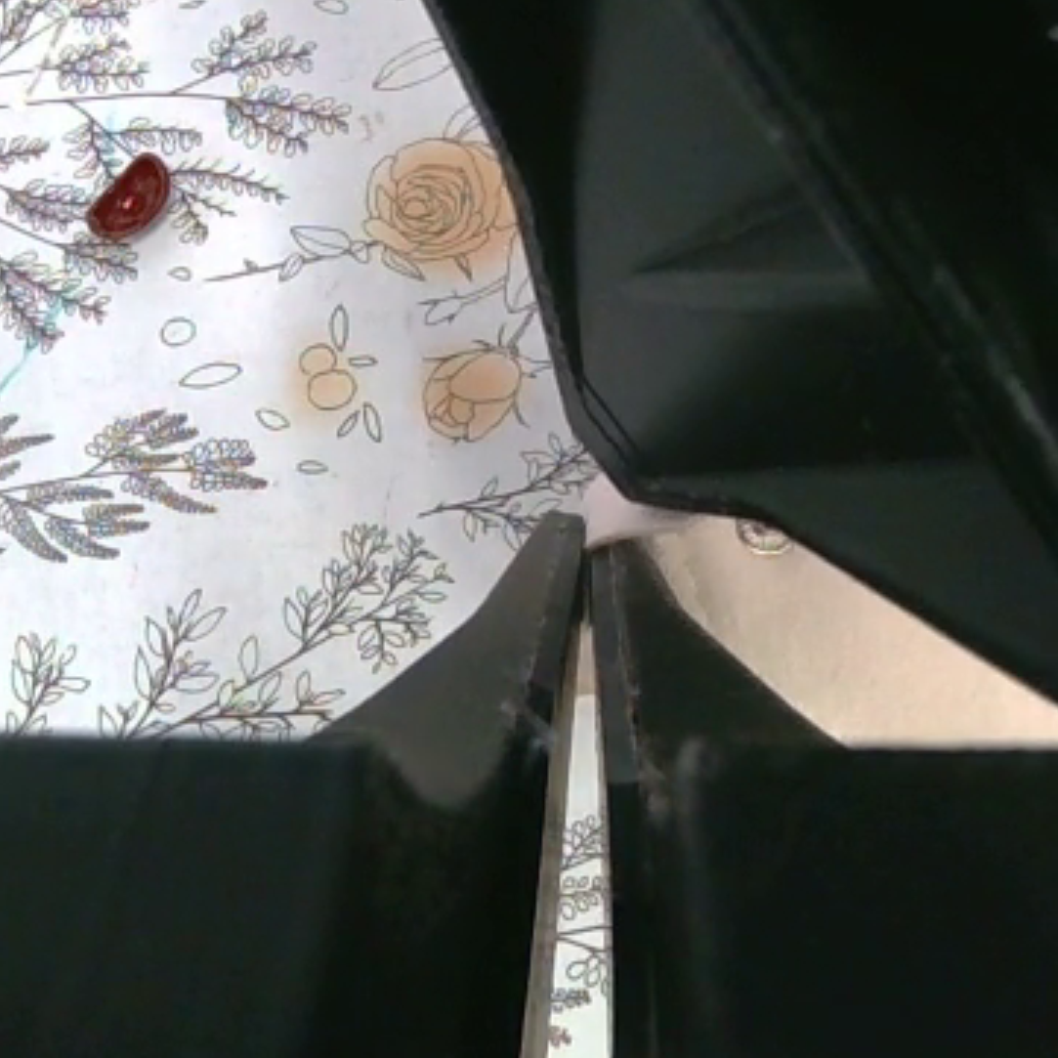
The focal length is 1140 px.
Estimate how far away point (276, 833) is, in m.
0.033
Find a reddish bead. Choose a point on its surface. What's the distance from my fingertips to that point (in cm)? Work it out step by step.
Where the fingertips would meet: pixel (571, 554), depth ≈ 14.9 cm
Reddish bead: pixel (136, 197), depth ≈ 21.5 cm
Ahead = object depth - fingertip depth = 21.5 - 14.9 = 6.6 cm
Right of the fingertips ≈ -8.4 cm
Down from the fingertips ≈ -5.9 cm
Total distance = sqrt(ahead^2 + right^2 + down^2) = sqrt(6.6^2 + (-8.4)^2 + (-5.9)^2) = 12.2 cm
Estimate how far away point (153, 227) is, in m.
0.221
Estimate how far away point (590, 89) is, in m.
0.080
